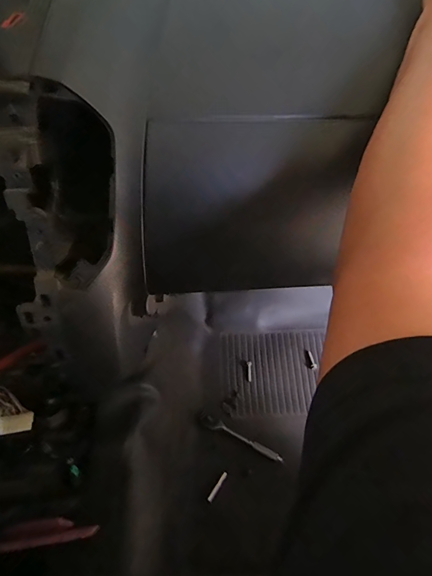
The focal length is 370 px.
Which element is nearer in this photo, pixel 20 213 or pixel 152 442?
pixel 20 213

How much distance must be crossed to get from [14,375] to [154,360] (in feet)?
1.095

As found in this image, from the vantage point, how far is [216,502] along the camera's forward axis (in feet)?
2.475

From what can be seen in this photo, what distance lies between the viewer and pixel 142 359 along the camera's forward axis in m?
0.745

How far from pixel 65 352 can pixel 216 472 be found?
0.521 metres

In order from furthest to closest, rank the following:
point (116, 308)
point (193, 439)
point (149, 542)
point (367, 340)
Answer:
point (193, 439) → point (149, 542) → point (116, 308) → point (367, 340)

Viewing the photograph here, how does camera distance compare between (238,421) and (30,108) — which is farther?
(238,421)

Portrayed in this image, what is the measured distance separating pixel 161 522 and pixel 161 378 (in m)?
0.253

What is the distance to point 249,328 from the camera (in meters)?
0.979

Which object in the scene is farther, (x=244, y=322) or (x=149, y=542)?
(x=244, y=322)

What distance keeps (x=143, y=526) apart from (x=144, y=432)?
15.0 cm

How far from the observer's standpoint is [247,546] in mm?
721

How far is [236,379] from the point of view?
3.005 ft

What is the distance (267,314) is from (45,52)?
2.566 ft

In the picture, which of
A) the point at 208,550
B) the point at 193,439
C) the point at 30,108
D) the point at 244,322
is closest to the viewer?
the point at 30,108

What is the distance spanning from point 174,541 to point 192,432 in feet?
0.667

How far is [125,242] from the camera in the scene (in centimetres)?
34.7

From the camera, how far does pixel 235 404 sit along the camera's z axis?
881mm

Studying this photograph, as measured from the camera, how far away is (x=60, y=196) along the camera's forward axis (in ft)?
1.244

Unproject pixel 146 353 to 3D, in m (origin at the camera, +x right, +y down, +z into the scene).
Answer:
(-0.142, 0.133, 0.767)

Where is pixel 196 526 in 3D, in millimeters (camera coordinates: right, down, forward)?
(-36, 455, 717)

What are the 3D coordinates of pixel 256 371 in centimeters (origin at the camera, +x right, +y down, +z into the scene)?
(10.1, 20.6, 92.5)

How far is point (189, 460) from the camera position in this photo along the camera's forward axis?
78.1 cm
